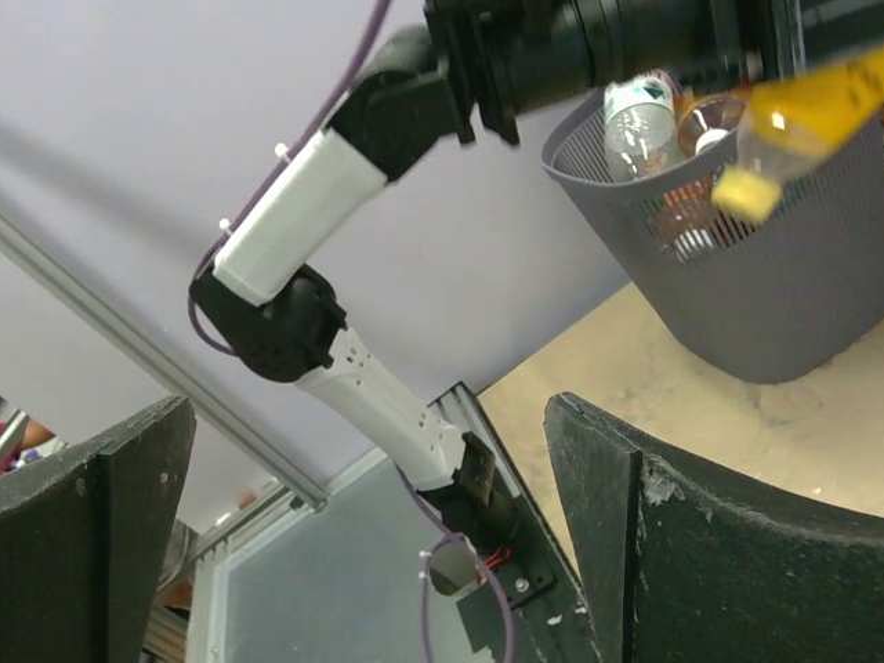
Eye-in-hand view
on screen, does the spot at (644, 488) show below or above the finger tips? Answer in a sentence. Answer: The spot at (644, 488) appears below the finger tips in the image.
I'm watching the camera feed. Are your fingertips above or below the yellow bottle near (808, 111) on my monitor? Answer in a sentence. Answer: The fingertips appear below the yellow bottle near (808, 111) in the image.
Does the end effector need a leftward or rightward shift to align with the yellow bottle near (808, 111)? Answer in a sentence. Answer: From the hand's current position, the yellow bottle near (808, 111) is to the right.
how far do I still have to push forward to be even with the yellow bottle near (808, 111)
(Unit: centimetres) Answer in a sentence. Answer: Ignoring sideways offset, the yellow bottle near (808, 111) is ahead of the fingertips along the gripper's axis by 19.0 centimetres.
